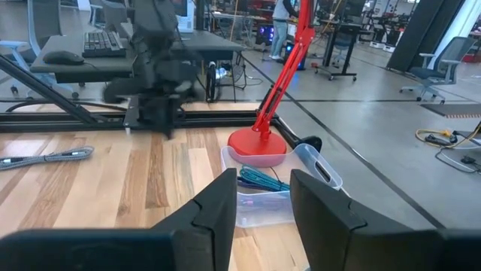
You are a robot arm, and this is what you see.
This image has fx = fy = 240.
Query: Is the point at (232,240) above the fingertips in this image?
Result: no
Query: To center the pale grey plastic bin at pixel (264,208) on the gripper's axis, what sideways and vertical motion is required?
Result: 2.6 cm to the right / 18.4 cm down
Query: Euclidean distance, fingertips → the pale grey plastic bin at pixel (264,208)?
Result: ~29.0 cm
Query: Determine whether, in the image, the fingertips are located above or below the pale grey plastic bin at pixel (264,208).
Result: above
